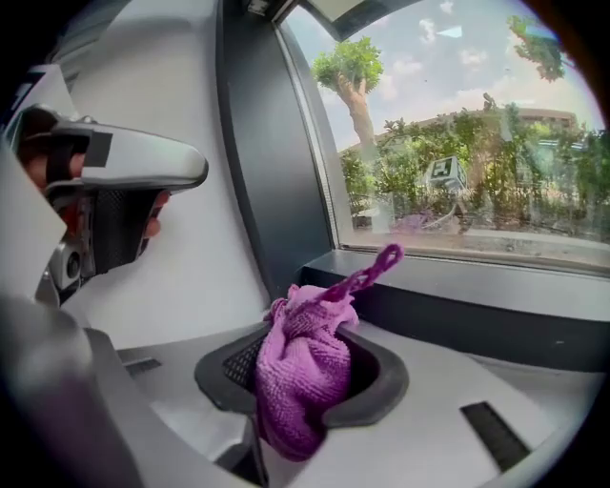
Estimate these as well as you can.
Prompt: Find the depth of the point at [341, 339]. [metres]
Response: 0.072 metres.

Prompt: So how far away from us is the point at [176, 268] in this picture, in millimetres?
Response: 135 millimetres.

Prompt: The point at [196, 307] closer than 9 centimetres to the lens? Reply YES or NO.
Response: NO.

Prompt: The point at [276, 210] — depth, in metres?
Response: 0.166 metres.

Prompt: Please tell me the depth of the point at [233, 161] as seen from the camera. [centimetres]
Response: 14.4 centimetres.

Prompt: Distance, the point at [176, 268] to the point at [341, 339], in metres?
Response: 0.185 metres.

